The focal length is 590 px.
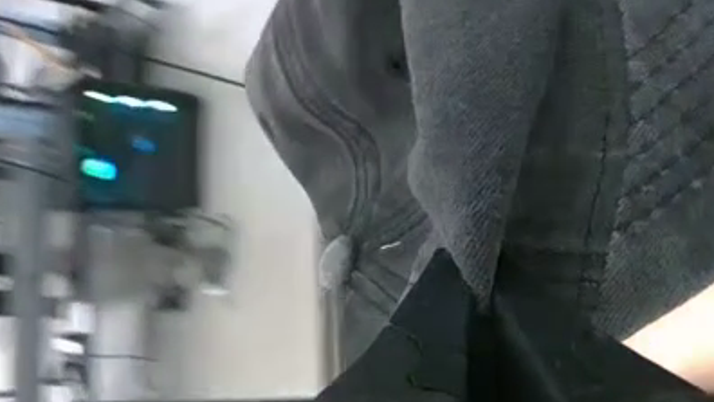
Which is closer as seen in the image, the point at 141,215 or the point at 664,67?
the point at 664,67

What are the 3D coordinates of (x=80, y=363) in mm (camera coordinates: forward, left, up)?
(2827, 1259, -739)

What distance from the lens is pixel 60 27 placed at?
2.82 m

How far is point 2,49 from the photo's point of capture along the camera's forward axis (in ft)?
8.97

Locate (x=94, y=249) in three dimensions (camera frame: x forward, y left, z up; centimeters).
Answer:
(280.9, 119.8, -21.9)

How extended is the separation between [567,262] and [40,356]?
103.96 inches

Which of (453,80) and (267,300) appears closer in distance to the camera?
(453,80)

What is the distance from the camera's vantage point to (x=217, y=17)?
2.39 metres

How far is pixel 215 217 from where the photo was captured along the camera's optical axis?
2.35 m

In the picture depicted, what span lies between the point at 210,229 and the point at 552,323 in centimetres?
237.0

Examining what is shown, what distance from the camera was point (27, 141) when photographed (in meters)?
2.29

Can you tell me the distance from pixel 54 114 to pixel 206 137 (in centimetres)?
54.4

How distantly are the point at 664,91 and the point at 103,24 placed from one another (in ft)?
10.29

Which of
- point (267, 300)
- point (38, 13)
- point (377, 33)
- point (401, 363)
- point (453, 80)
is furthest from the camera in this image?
point (38, 13)

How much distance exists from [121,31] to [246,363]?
5.583 feet

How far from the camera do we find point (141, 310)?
2743 mm

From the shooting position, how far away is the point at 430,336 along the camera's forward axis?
0.07 meters

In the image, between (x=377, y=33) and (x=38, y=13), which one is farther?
(x=38, y=13)

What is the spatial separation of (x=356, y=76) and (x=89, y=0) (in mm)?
3294

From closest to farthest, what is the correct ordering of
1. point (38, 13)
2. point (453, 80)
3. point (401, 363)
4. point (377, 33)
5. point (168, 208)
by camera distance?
point (401, 363), point (453, 80), point (377, 33), point (168, 208), point (38, 13)

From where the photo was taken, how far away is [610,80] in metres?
0.10

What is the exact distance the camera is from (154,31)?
9.111 ft

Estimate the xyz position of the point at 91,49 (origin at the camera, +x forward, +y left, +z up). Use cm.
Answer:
(275.3, 121.6, 70.0)
